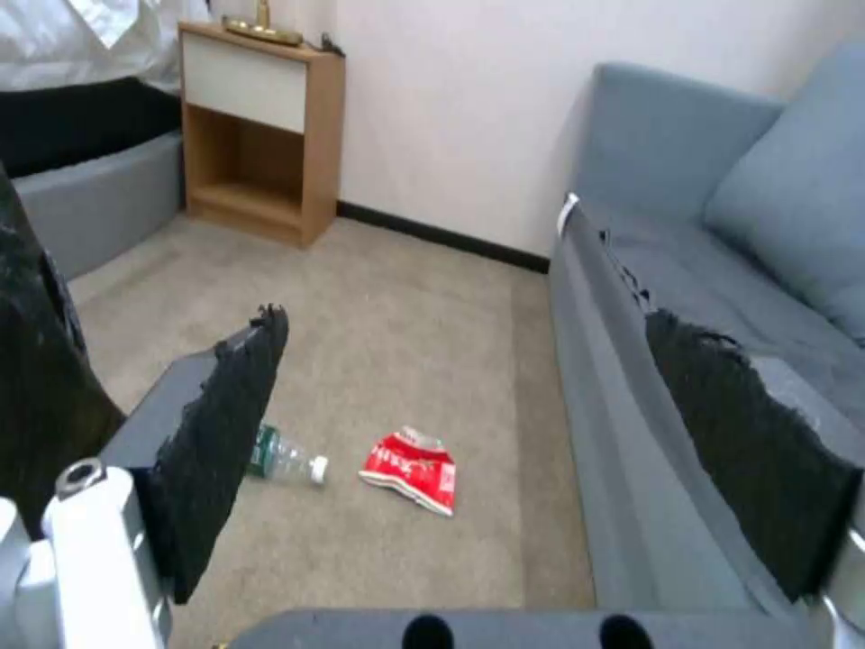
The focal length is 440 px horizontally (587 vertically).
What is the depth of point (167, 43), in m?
1.225
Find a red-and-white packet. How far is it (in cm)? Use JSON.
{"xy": [410, 462], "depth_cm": 78.7}
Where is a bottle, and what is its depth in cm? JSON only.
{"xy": [280, 461], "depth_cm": 73.4}
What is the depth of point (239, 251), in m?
1.309
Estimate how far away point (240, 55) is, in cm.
123.8
